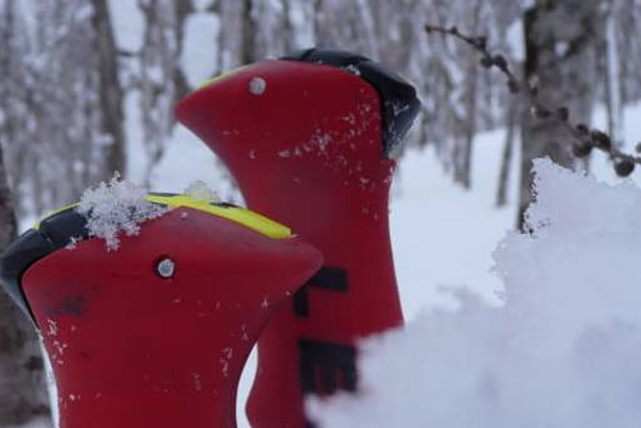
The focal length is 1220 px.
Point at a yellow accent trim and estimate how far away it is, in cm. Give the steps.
Location: (206, 207)
Edge pixels: (40, 219), (291, 229)
Span in the image = √((291 − 40)² + (229 − 219)²) = 251 px
True span ≈ 5.5 cm
Depth = focal length × true span / span in the image = 1220 × 5.5 / 251 = 26.7 cm
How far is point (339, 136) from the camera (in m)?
0.31
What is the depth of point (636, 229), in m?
0.22
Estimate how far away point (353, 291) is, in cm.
31.4
